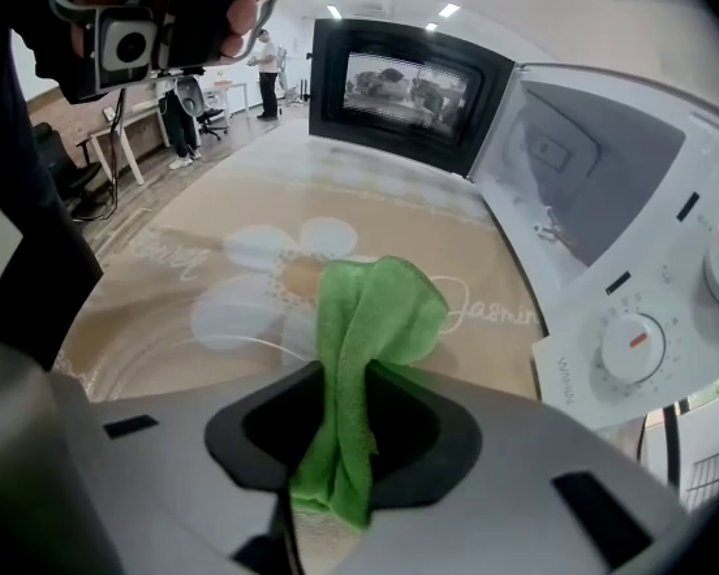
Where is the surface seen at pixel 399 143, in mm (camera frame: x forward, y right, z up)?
(323, 82, 277)

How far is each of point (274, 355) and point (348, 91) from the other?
17.11 inches

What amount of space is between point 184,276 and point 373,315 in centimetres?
16.4

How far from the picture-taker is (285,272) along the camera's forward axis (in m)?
0.161

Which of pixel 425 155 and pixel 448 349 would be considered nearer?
pixel 448 349

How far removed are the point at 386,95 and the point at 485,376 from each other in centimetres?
43.5

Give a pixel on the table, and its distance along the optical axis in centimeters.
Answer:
[315, 190], 24.0 centimeters

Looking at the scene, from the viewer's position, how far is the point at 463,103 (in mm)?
235

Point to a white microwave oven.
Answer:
[614, 237]

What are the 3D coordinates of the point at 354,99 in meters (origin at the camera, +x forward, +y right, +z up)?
(0.274, -0.002, 0.350)

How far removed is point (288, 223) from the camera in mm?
195

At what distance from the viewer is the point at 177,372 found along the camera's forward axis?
9.8cm

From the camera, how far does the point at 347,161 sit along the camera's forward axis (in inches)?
12.25

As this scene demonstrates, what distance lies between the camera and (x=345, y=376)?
10.5 centimetres

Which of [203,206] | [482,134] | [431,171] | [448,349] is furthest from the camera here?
[431,171]

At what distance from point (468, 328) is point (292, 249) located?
17.5 centimetres

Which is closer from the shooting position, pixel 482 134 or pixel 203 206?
pixel 203 206

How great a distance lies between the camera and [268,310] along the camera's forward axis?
139 mm

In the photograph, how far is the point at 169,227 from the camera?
0.160 metres
